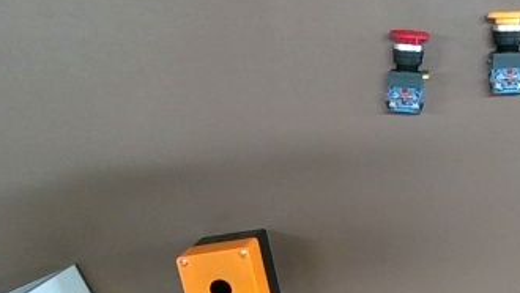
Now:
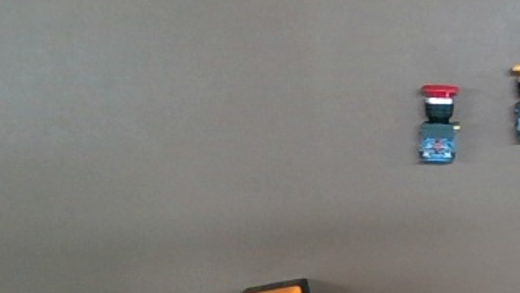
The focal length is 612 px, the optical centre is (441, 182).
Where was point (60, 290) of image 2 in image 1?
[2, 235]
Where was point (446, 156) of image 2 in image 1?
[414, 107]
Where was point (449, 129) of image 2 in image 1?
[418, 78]
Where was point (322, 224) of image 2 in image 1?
[281, 173]
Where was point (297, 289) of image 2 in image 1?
[254, 240]
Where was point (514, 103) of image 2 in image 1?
[488, 52]
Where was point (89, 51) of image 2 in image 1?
out of view
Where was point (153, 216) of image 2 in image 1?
[101, 160]
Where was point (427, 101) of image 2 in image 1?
[396, 47]
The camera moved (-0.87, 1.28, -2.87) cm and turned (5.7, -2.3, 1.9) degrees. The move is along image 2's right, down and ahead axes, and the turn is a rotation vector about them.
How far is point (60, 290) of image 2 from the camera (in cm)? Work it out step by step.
Same point in image 1: (2, 235)
Lens distortion: too large to triangulate
Depth by eye: about 67.6 cm
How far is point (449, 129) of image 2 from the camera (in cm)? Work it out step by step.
Same point in image 1: (418, 78)
Lens distortion: small
Without the rotation = (418, 78) rotated by (-5.7, 2.3, -1.9) degrees = (440, 140)
Shift in y = 140 - 129 = 11 px
Pixels from centre = 140 - 182 = -42 px
Depth = (focal length * move down - pixels from centre * move ahead) / shift = (612 * 1.28 - (-42) * (-2.87)) / 11 = (783.36 - 120.54) / 11 = 662.82 / 11 = 60.3 cm
